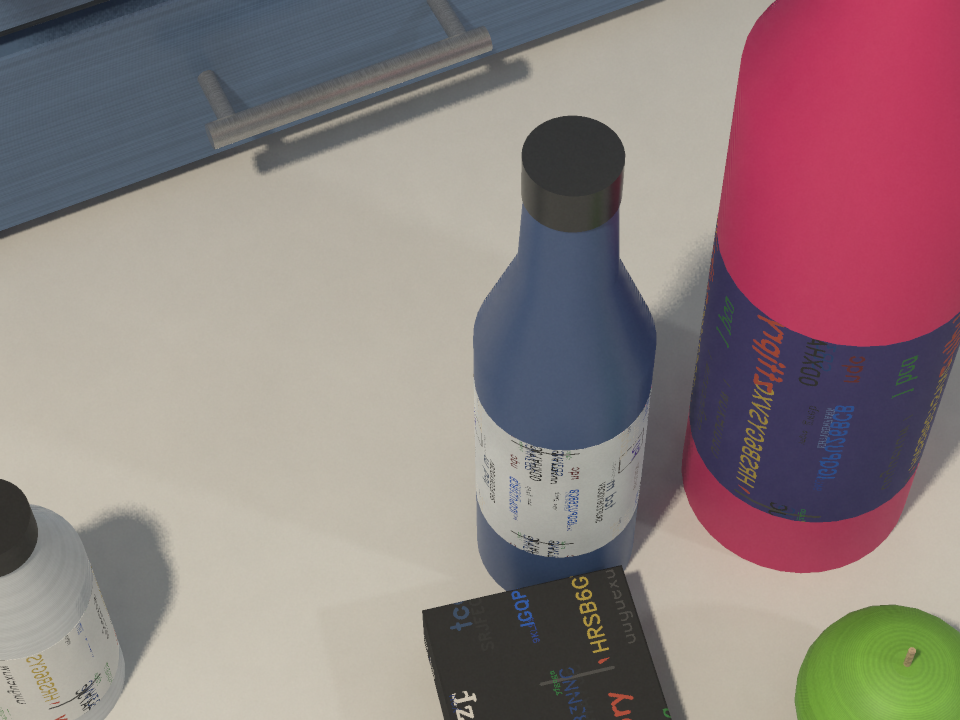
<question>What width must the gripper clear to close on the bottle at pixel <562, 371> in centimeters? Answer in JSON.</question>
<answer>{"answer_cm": 5.8}</answer>
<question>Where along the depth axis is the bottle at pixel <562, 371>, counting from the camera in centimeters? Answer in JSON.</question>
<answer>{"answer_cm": 63.5}</answer>
